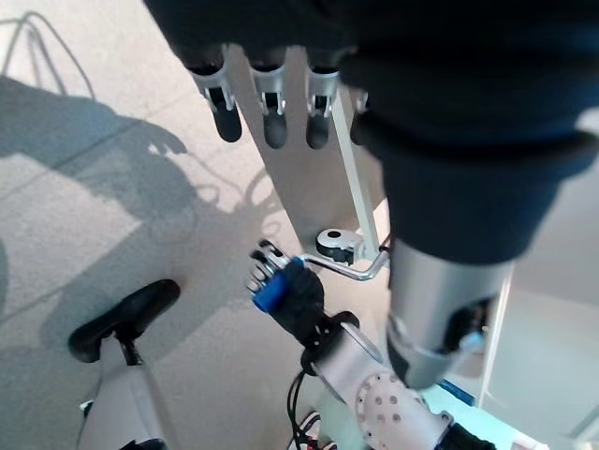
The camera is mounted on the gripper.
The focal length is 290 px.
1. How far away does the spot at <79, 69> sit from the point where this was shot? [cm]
44.4
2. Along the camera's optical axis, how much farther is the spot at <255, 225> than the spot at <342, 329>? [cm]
40.5
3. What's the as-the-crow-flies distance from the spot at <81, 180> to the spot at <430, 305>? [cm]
58.4
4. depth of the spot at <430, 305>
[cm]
7.7
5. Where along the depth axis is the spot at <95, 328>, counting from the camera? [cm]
54.0
